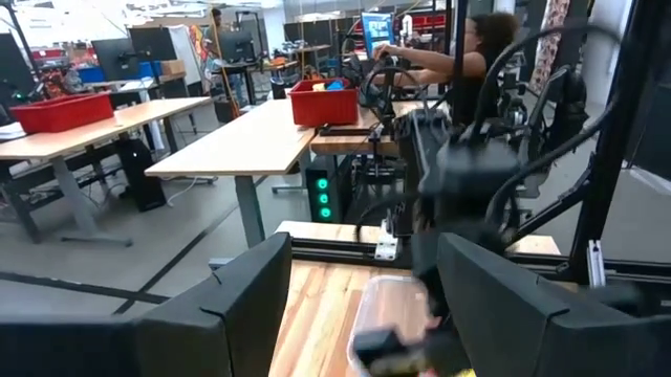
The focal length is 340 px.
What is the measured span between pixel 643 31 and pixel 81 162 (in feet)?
13.70

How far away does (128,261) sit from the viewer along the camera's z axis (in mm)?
2684

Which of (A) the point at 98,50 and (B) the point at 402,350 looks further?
(A) the point at 98,50

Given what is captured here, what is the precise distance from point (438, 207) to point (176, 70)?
18.180ft

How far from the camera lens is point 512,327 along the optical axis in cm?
6.9

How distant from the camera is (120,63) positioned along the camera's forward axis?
14.965ft

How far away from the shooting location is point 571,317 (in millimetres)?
59

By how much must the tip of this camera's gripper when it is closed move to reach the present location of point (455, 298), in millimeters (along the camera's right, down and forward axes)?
(23, 11, -15)

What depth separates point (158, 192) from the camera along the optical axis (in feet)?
11.50

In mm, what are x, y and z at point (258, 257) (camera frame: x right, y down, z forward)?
(-20, 16, 85)

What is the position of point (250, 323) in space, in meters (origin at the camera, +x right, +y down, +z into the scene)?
(-0.018, 0.027, 0.069)

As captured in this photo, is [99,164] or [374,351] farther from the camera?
[99,164]

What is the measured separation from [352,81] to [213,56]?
3742mm

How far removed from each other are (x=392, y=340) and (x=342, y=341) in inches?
17.31

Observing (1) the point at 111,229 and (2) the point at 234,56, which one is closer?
(1) the point at 111,229

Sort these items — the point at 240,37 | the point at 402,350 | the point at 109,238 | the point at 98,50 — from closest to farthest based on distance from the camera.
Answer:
1. the point at 402,350
2. the point at 109,238
3. the point at 98,50
4. the point at 240,37

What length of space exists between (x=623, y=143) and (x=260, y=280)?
73.2 cm

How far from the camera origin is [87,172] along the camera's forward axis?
3.63 metres

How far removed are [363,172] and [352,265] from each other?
197.6 cm

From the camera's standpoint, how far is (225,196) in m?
3.62

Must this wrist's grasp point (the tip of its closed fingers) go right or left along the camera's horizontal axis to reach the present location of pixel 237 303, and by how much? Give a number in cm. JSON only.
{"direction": "left", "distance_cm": 2.9}

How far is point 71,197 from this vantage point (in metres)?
2.93

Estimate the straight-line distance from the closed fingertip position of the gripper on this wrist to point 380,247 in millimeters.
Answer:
801

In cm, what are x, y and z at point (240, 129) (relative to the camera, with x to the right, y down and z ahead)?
(-71.3, -45.6, 248.8)

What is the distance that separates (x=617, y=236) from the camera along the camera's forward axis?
2.36 meters

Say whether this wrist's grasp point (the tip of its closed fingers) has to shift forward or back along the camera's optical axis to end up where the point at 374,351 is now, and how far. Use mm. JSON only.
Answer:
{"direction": "forward", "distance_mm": 145}

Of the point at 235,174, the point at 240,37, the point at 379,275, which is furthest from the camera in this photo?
the point at 240,37
